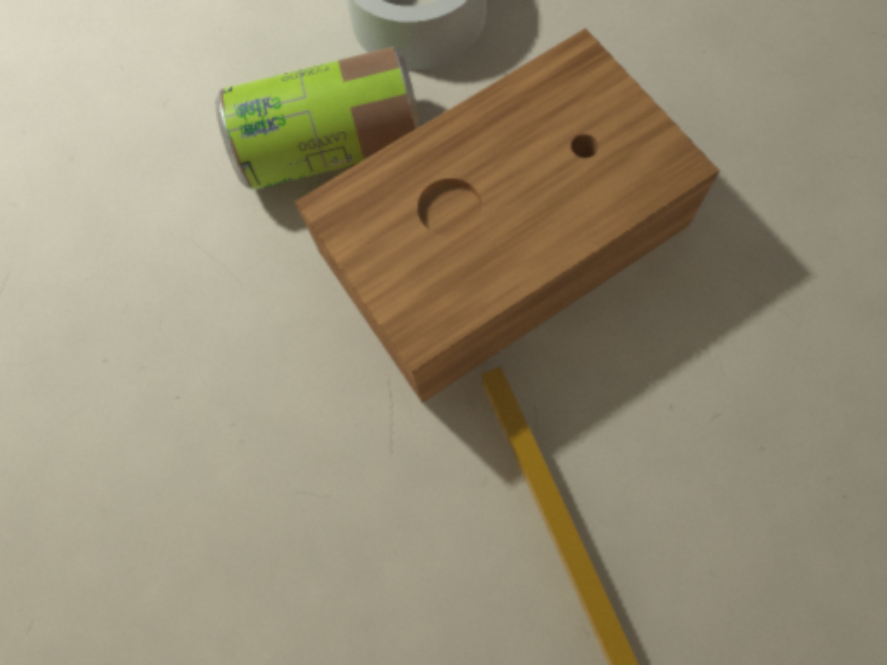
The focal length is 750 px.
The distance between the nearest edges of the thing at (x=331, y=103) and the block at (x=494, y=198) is 1.5 centimeters.
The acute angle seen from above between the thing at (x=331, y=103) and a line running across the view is 15°.
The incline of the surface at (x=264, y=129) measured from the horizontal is 32°.
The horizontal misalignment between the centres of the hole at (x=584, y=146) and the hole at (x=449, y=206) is 8.7 centimeters.
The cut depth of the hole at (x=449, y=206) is 0.7 centimeters.
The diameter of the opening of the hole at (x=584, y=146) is 1.6 centimeters.
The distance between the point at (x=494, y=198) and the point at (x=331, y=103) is 12.2 centimeters.
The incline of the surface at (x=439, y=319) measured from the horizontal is 0°.
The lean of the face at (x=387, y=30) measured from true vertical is 0°.
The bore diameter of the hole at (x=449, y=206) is 3.7 centimeters.
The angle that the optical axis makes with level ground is 71°.
